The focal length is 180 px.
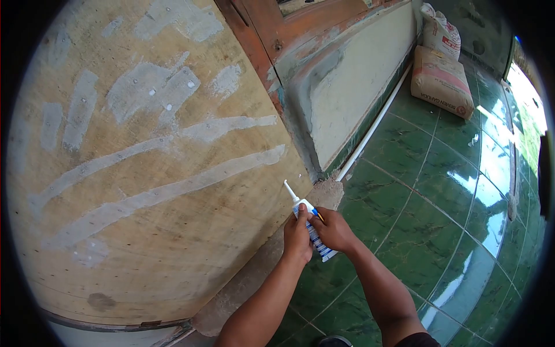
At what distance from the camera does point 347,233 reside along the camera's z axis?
1.159 ft

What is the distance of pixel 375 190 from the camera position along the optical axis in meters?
0.59

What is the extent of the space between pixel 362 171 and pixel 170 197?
0.63m

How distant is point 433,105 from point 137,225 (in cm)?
117.4

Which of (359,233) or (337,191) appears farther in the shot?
(337,191)

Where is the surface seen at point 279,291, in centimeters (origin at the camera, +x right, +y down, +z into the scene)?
(0.1, 23.7, 30.9)

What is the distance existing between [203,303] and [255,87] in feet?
2.58

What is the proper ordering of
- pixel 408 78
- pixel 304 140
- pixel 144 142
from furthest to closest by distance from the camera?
pixel 408 78 → pixel 304 140 → pixel 144 142

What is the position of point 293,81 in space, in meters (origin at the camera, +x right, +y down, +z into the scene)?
(0.028, -0.178, 0.304)

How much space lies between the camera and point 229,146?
28.2 cm

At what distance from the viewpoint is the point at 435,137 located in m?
0.56

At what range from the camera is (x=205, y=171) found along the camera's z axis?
27.2 cm

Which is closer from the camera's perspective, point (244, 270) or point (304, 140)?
point (304, 140)

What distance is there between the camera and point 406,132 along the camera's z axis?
61.9 cm

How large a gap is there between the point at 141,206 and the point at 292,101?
328mm

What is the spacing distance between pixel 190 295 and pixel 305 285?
396 millimetres

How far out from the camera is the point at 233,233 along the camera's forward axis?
1.414ft

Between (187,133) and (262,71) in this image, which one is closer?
(187,133)

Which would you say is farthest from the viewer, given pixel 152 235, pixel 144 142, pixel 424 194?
pixel 424 194

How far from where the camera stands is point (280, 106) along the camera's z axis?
32.9 centimetres

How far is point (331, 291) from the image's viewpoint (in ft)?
1.63

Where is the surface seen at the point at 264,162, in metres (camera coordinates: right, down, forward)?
(-0.030, -0.027, 0.366)

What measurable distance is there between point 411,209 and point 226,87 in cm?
66.7
